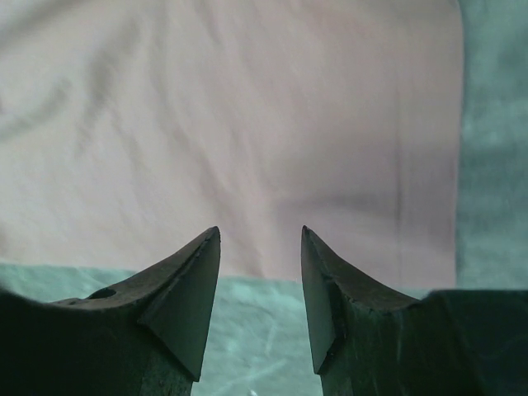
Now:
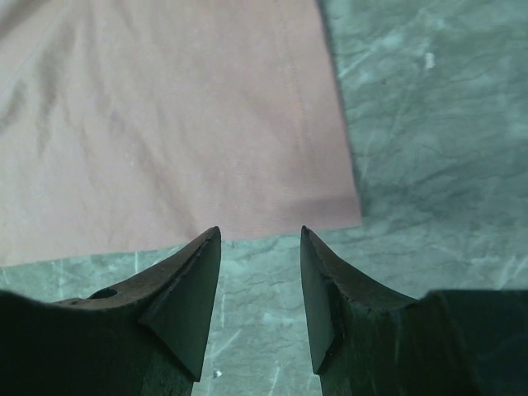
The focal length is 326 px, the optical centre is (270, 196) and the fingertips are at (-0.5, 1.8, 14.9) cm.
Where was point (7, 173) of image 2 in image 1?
[33, 171]
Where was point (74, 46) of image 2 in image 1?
[137, 47]
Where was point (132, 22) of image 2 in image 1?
[216, 31]
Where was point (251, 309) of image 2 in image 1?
[302, 343]
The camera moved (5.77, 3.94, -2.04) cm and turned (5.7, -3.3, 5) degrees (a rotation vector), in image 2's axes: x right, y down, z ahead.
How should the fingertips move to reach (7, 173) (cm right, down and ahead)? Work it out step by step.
Same point in image 1: (33, 171)
Lens distortion: small
With the camera's turn undone = (33, 171) rotated by (-5.7, 3.3, -5) degrees = (61, 223)
Parallax in x = 61 - 7 = 54 px
Pixels from centre = 61 - 270 = -209 px
Depth = (focal length * move right - pixels from centre * move ahead) / parallax = (326 * 5.77 - (-209) * (-2.04)) / 54 = (1881.02 - 426.36) / 54 = 1454.66 / 54 = 26.9 cm
Right of the camera ≈ -22.1 cm
Down from the camera ≈ -1.9 cm
From the fingertips = (right, down, depth) - fingertips = (-22.1, -1.9, 26.9) - (-0.5, 1.8, 14.9) = (-21.6, -3.7, 12.0) cm
Is that point where the fingertips would close? no
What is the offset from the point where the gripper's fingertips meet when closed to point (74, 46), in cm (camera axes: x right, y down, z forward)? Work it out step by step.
Same point in image 1: (137, 47)
Lens distortion: small
With the camera's turn undone = (137, 47) rotated by (-5.7, 3.3, -5) degrees = (153, 98)
Parallax in x = 153 - 74 = 79 px
Pixels from centre = 153 - 270 = -117 px
Depth = (focal length * move right - pixels from centre * move ahead) / parallax = (326 * 5.77 - (-117) * (-2.04)) / 79 = (1881.02 - 238.68) / 79 = 1642.34 / 79 = 20.8 cm
Right of the camera ≈ -12.7 cm
Down from the camera ≈ -9.7 cm
From the fingertips = (right, down, depth) - fingertips = (-12.7, -9.7, 20.8) - (-0.5, 1.8, 14.9) = (-12.2, -11.5, 5.9) cm
Is that point where the fingertips would close? no
